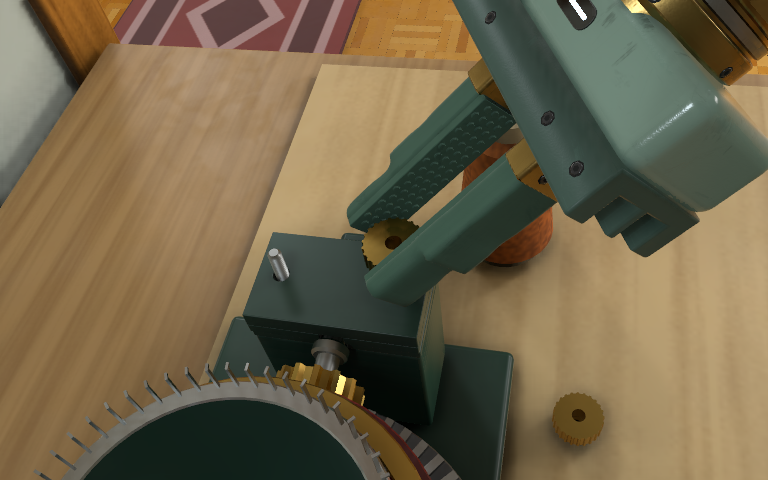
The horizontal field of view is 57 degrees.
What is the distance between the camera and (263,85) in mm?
570

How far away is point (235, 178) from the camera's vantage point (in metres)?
0.51

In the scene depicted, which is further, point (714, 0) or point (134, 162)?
point (134, 162)

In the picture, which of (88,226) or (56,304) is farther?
(88,226)

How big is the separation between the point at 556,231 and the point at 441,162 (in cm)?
19.7

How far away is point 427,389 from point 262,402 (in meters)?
0.12

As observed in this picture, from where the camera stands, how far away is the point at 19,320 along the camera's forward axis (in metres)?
0.46

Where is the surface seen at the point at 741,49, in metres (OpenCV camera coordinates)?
(0.099, -0.053, 0.197)

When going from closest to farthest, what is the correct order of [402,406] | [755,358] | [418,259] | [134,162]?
[418,259] → [402,406] → [755,358] → [134,162]

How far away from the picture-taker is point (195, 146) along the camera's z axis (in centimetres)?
53.8

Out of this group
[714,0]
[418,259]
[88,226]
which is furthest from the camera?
[88,226]

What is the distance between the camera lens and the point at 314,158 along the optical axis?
1.652ft

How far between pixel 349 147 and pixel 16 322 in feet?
0.81

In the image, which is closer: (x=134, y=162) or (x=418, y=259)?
(x=418, y=259)

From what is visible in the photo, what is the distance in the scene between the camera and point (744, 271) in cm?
41.1

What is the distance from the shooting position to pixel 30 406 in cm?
42.3

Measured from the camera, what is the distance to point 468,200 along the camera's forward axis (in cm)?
23.7

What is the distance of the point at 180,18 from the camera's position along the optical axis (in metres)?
1.92

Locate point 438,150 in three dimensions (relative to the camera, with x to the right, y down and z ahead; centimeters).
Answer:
(2.0, -3.3, 26.1)

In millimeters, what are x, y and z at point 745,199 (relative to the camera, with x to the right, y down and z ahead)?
(223, -25, 441)

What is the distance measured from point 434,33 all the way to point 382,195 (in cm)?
158.2

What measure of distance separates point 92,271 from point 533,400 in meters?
0.30

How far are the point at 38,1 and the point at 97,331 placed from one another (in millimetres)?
284
